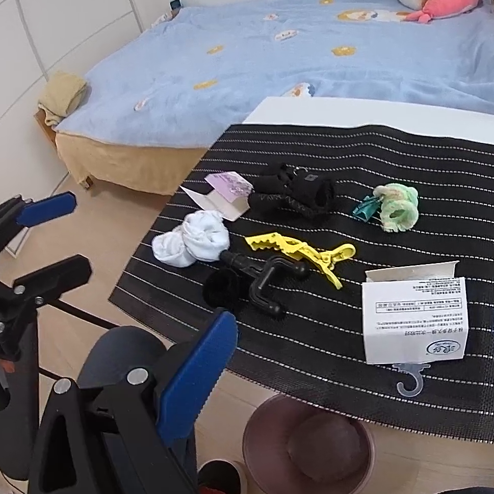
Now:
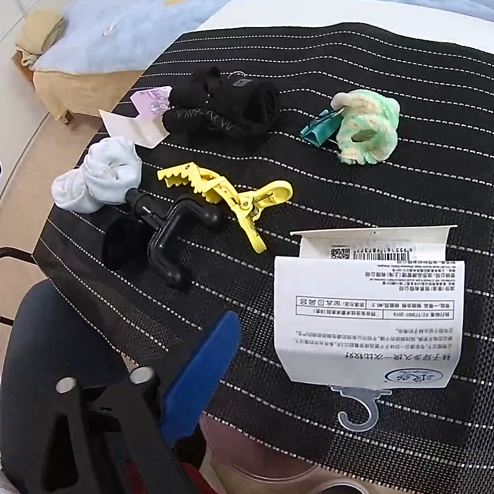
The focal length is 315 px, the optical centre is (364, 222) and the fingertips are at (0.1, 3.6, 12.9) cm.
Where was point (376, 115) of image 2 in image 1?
[405, 200]
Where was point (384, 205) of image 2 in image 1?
[412, 256]
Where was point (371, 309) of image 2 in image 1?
[416, 306]
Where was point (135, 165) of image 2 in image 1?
[224, 233]
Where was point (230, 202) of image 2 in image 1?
[313, 258]
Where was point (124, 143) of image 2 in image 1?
[216, 215]
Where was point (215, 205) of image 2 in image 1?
[299, 261]
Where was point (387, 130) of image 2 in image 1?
[412, 209]
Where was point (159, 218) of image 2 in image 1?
[256, 270]
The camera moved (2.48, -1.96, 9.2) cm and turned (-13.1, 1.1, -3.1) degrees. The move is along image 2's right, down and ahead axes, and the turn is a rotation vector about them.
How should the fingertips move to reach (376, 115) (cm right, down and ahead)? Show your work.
In image 1: (405, 200)
Lens distortion: small
Corrected for the turn = (405, 200) rotated by (13.1, -1.1, 3.1) degrees = (404, 128)
Shift in x = 404 − 376 = 28 px
Pixels from centre = 404 − 364 = 40 px
Depth = (focal length × move right − pixels from centre × move ahead) ÷ shift = (315 × 2.48 − 40 × 9.2) ÷ 28 = (781.2 − 368) ÷ 28 = 413.2 ÷ 28 = 14.8 cm
Right of the camera ≈ 0.6 cm
Down from the camera ≈ -5.2 cm
From the fingertips = (right, down, depth) − fingertips = (0.6, -5.2, 14.8) − (0.1, 3.6, 12.9) = (0.5, -8.8, 1.9) cm
Between the fingers? no
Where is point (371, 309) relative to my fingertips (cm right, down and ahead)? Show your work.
In image 1: (416, 306)
Lens distortion: small
Corrected for the turn = (416, 306) rotated by (13.1, -1.1, 3.1) degrees = (406, 234)
Shift in y = 234 − 309 = -75 px
Pixels from centre = 234 − 222 = 12 px
Depth = (focal length × move down − pixels from centre × move ahead) ÷ shift = (315 × (-1.96) − 12 × 9.2) ÷ (-75) = (-617.4 − 110.4) ÷ (-75) = -727.8 ÷ (-75) = 9.7 cm
Right of the camera = (x − centre x) × depth ÷ focal length = (371 − 364) × 9.7 ÷ 315 = 0.2 cm
Down from the camera = (y − centre y) × depth ÷ focal length = (309 − 222) × 9.7 ÷ 315 = 2.7 cm
From the fingertips = (right, down, depth) − fingertips = (0.2, 2.7, 9.7) − (0.1, 3.6, 12.9) = (0.1, -0.9, -3.2) cm
Between the fingers? maybe
